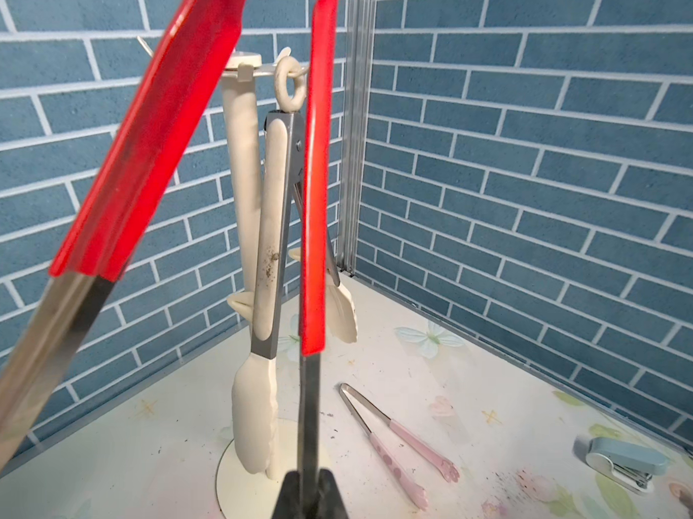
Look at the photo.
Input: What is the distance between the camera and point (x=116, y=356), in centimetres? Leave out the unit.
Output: 46.4
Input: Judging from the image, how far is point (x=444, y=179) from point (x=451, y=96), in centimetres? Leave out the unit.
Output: 12.1
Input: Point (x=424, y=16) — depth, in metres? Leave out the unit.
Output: 0.554
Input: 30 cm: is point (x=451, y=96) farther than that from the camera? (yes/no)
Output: yes
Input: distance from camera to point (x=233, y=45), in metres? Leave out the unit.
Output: 0.091
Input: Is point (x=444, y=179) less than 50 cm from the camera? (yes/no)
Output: no
